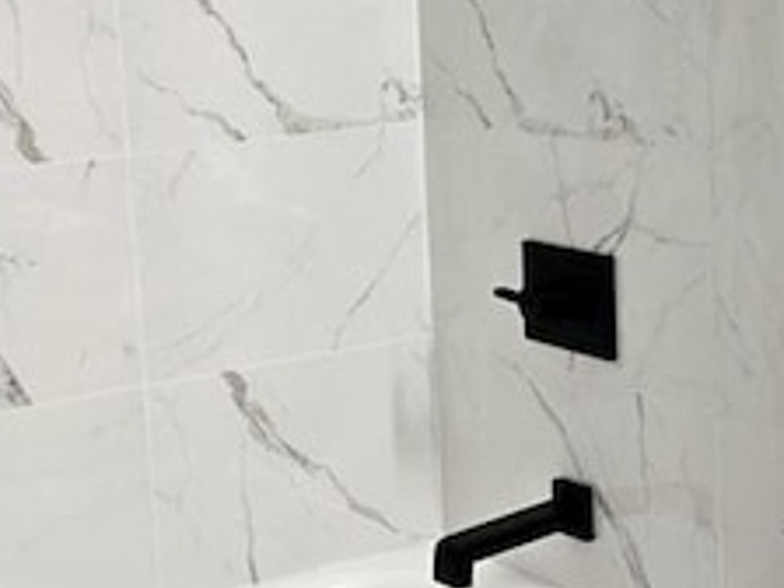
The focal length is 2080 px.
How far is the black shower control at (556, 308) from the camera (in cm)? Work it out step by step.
Edges: (493, 295), (618, 295)
Real size ~ 15.6 cm
Size in pixels = 618 - 493 = 125 px
Depth = focal length * real size / size in pixels = 2080 * 15.6 / 125 = 259.6 cm
